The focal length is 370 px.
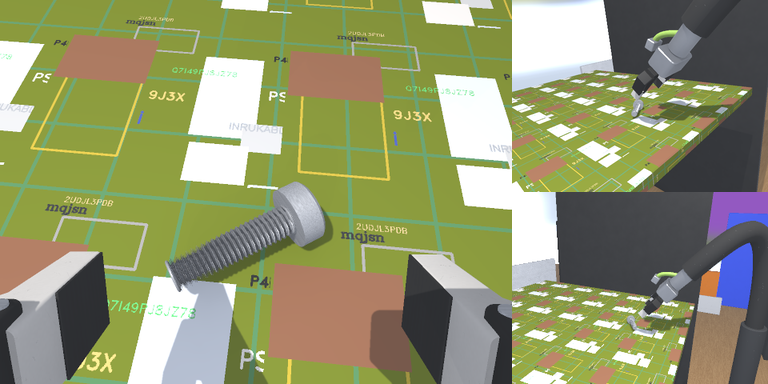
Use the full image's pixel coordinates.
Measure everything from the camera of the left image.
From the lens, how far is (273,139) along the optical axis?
0.733 feet

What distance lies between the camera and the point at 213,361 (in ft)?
0.531

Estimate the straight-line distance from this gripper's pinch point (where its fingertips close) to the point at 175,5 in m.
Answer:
0.260

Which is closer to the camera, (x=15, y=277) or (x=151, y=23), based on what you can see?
(x=15, y=277)

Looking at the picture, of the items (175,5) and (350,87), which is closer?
(350,87)

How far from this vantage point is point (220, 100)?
0.784 ft

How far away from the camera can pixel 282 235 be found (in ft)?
0.577

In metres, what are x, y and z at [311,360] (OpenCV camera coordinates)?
(0.025, 0.075, 0.163)

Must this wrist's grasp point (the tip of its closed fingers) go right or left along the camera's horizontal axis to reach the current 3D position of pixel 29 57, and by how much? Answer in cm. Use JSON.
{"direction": "left", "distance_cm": 15.8}

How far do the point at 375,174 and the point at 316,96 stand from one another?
0.220 feet

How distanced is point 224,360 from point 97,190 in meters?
0.114

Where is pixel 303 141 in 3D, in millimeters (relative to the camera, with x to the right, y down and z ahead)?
(29, -30, 223)

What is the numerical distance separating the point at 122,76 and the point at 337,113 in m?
0.146

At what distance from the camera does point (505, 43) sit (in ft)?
0.886

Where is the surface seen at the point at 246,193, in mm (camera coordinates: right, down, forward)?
(-6, 1, 205)

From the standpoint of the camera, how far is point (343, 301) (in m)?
0.175

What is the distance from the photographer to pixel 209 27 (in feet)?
0.903

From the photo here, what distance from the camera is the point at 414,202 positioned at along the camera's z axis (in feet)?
0.665

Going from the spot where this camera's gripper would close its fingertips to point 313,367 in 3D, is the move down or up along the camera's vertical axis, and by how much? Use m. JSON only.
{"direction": "down", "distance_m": 0.049}

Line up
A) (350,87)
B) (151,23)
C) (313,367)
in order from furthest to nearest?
(151,23) > (350,87) > (313,367)

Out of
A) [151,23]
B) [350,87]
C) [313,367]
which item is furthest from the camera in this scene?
[151,23]

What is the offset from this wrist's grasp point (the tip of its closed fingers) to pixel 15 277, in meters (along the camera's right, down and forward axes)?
(-0.117, 0.014, 0.074)

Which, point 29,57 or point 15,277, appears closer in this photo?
point 15,277

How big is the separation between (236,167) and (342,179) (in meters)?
0.061

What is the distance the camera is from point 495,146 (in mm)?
223

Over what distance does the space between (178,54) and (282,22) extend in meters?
0.084
